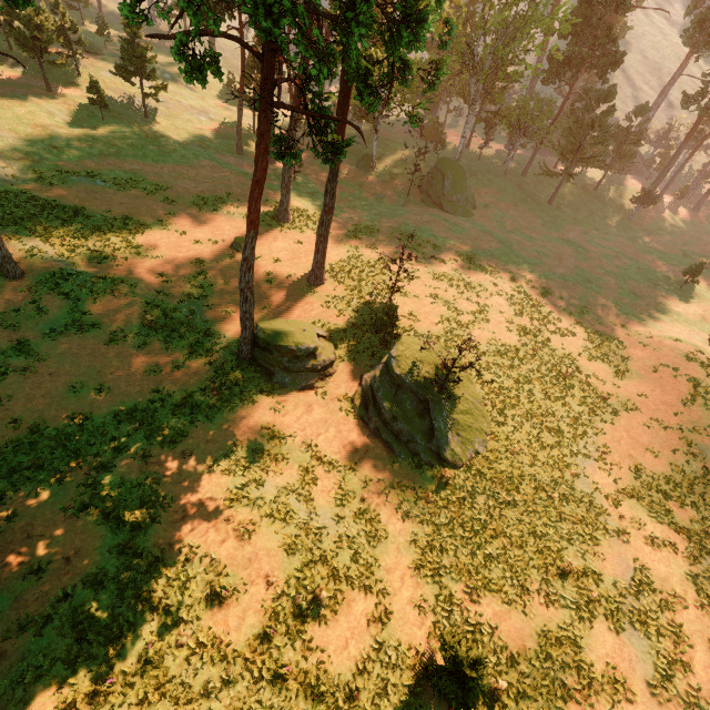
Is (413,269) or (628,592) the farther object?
(413,269)

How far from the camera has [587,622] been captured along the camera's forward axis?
14086 millimetres

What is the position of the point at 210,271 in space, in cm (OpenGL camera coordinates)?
(-1054, 610, -2584)

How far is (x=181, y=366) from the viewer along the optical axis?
19438mm

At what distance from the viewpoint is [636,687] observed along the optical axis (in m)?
12.7

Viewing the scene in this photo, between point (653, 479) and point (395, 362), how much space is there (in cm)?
1580

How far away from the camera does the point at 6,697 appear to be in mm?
9125

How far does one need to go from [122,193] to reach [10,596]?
29504 mm

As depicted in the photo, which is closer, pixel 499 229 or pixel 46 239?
pixel 46 239

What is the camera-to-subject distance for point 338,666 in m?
11.6

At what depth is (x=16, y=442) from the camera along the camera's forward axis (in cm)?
1480

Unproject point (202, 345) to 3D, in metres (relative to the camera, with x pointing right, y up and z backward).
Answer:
(-8.84, 0.55, -20.58)

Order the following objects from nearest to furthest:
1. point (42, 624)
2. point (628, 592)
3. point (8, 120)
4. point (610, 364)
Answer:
point (42, 624)
point (628, 592)
point (610, 364)
point (8, 120)

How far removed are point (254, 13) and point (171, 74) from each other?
5860cm

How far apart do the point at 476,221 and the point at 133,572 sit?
47047 millimetres

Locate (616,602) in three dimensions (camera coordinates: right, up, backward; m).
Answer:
(10.83, -10.28, -14.72)

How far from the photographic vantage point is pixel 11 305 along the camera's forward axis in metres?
19.0

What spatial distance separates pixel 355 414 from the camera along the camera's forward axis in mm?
19641

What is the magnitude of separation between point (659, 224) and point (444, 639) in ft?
219

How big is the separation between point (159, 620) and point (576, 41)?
62.0 meters

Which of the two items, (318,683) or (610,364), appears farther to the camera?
(610,364)

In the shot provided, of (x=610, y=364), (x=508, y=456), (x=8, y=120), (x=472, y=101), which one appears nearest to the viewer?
(x=508, y=456)

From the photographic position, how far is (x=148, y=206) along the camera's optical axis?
2933 cm
